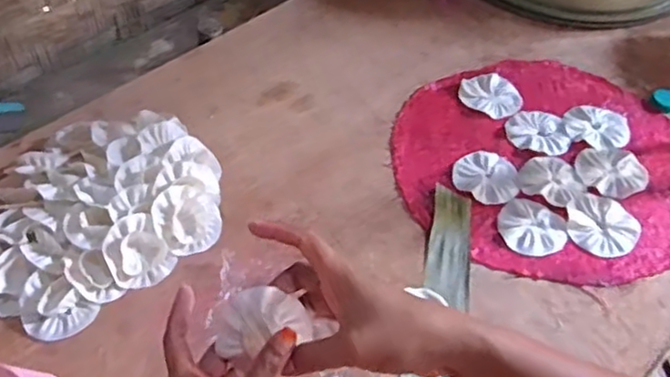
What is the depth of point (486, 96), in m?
0.841
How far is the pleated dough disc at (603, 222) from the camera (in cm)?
71.9
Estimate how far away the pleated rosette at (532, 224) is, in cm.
72.0
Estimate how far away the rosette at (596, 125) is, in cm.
81.2
